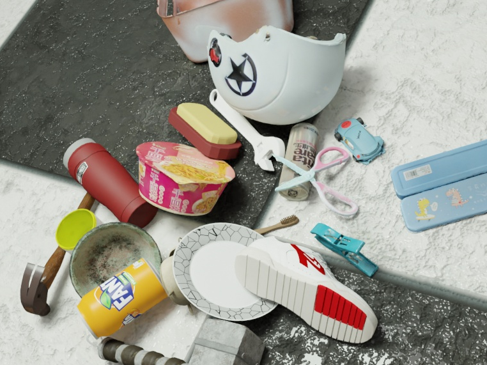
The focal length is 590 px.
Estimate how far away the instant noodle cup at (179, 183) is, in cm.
104.7
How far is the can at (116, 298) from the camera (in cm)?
98.0
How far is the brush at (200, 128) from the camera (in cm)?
113.4
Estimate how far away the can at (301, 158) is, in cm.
103.8
